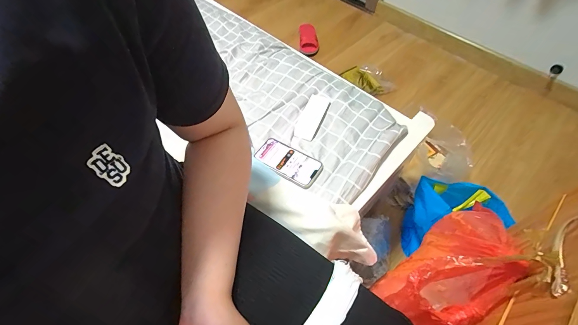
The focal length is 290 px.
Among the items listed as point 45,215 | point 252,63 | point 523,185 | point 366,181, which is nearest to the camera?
point 45,215

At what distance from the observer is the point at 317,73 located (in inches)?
32.15

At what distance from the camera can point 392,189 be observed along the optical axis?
1034mm

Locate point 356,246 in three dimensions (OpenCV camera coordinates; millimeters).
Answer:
(116, 146, 509)

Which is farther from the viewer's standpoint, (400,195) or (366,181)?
(400,195)

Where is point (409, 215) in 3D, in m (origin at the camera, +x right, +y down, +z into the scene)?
(0.412, 0.179, 1.004)

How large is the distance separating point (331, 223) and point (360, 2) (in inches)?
70.97

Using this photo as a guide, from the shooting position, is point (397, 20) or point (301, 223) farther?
point (397, 20)

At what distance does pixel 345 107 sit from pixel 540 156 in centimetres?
92.4

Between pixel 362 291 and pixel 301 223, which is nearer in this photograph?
pixel 362 291

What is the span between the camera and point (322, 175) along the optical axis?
0.63m

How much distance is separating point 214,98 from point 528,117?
1395mm

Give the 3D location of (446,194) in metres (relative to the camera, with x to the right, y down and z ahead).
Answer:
(0.459, 0.093, 0.860)

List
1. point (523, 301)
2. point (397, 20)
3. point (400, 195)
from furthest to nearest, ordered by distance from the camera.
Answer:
1. point (397, 20)
2. point (400, 195)
3. point (523, 301)

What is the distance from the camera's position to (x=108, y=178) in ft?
0.69

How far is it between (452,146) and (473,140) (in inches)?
16.34

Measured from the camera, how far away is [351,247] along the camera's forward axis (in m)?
0.51

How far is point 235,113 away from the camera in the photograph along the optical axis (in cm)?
39.7

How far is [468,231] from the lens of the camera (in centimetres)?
47.9

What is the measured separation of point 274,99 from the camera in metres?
0.76

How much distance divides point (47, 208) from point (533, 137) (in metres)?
1.51

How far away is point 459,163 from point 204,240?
954mm

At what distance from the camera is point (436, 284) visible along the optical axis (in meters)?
0.45
